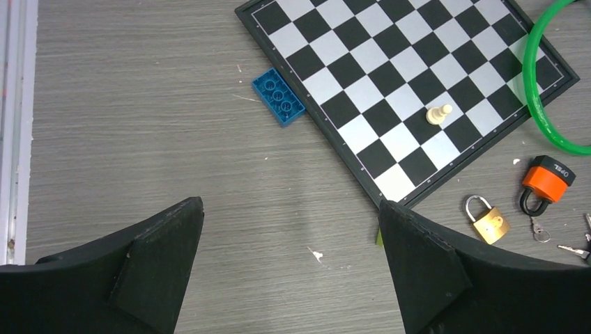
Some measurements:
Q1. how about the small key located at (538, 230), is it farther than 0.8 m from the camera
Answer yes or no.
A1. no

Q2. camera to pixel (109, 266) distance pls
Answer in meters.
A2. 0.074 m

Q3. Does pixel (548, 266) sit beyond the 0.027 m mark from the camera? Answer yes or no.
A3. yes

